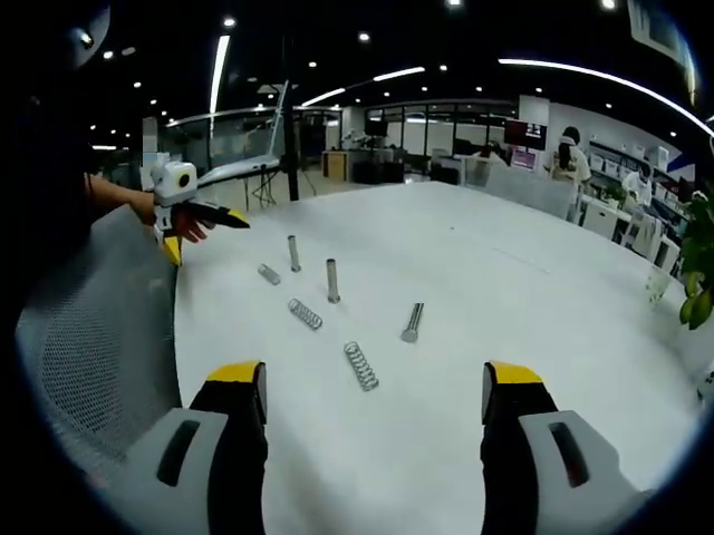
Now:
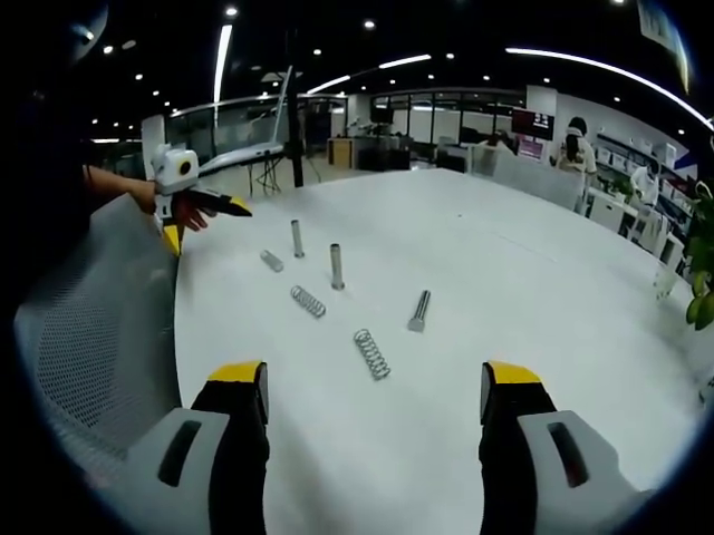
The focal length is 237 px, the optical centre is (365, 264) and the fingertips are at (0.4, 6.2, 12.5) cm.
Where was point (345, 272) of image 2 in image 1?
[340, 286]
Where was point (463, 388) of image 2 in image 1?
[456, 397]
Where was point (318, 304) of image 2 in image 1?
[315, 317]
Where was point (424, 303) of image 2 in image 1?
[417, 315]
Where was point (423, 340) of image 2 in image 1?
[416, 350]
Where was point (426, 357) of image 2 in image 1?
[419, 366]
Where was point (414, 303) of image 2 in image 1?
[407, 315]
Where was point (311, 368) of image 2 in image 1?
[308, 378]
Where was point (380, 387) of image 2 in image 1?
[371, 397]
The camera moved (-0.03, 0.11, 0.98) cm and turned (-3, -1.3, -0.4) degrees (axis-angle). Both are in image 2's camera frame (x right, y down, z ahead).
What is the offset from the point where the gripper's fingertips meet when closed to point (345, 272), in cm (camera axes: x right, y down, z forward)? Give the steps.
Match in image 1: (340, 286)
Lens distortion: small
Without the rotation = (340, 286) rotated by (3, 1.3, 0.4) degrees = (345, 273)
Parallax in y = 273 - 272 = 1 px, too small to triangulate
Depth ≈ 32.9 cm
Right of the camera = (x - centre x) · depth / focal length = (345 - 365) · 32.9 / 237 = -2.8 cm
Down from the camera = (y - centre y) · depth / focal length = (272 - 264) · 32.9 / 237 = 1.1 cm
From the fingertips = (right, down, depth) - fingertips = (-2.8, 1.1, 32.9) - (0.4, 6.2, 12.5) = (-3.2, -5.1, 20.4) cm
Is that point where the fingertips would close? no
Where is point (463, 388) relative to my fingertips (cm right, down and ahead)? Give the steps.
Match in image 1: (456, 397)
Lens distortion: too large to triangulate
Depth ≈ 17.2 cm
Right of the camera ≈ 8.5 cm
Down from the camera ≈ 10.8 cm
From the fingertips = (right, down, depth) - fingertips = (8.5, 10.8, 17.2) - (0.4, 6.2, 12.5) = (8.1, 4.6, 4.7) cm
Is that point where the fingertips would close? no
